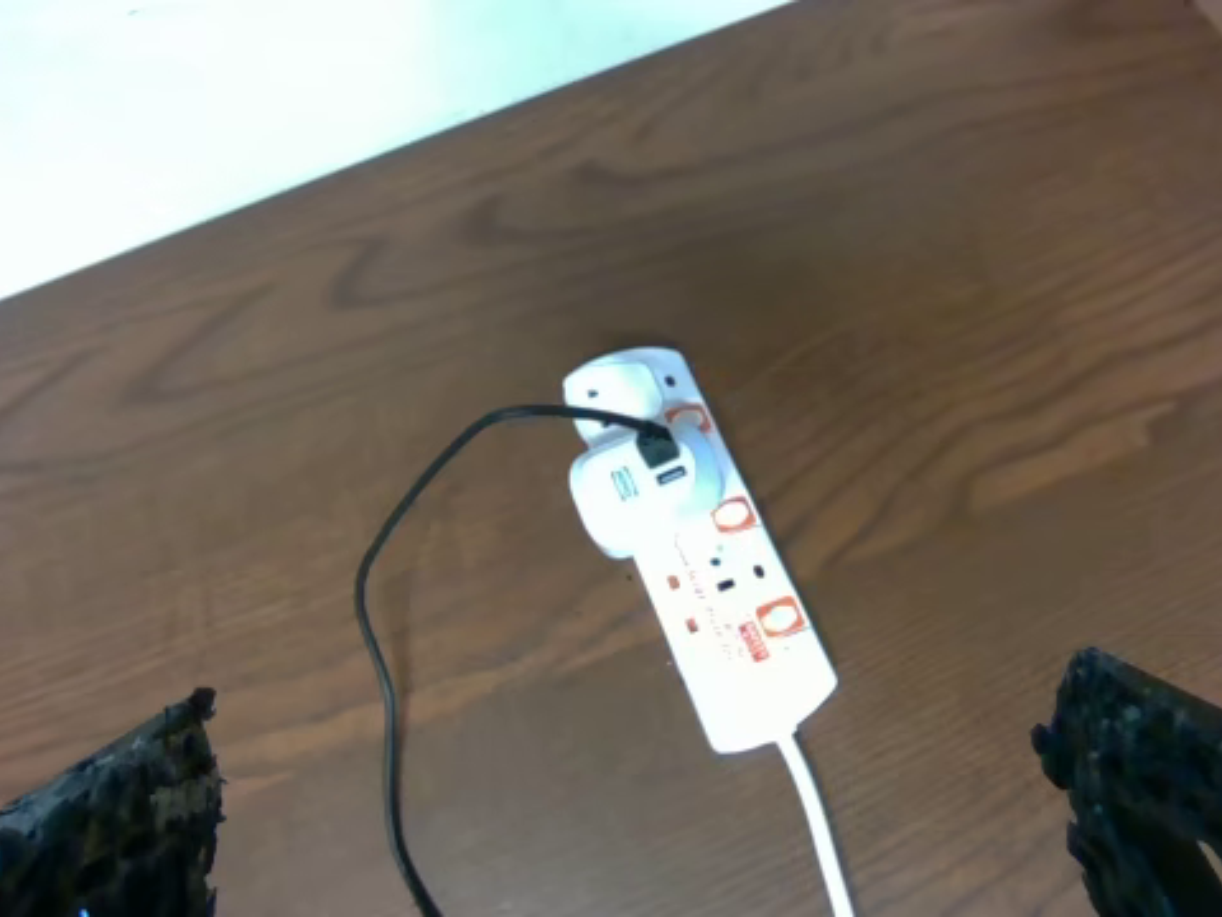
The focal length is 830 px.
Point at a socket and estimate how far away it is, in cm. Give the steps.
Position in the image: (729, 599)
Endpoints: (674, 660), (800, 599)
Apparent size = sqrt((800 - 674)^2 + (660 - 599)^2) = 140 px
True size ≈ 6.9 cm
Depth = focal length * true size / apparent size = 830 * 6.9 / 140 = 40.9 cm
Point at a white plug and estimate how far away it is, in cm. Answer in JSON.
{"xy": [619, 497], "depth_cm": 38.3}
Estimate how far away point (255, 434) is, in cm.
47.9
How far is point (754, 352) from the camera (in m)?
0.473
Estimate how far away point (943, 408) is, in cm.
45.2
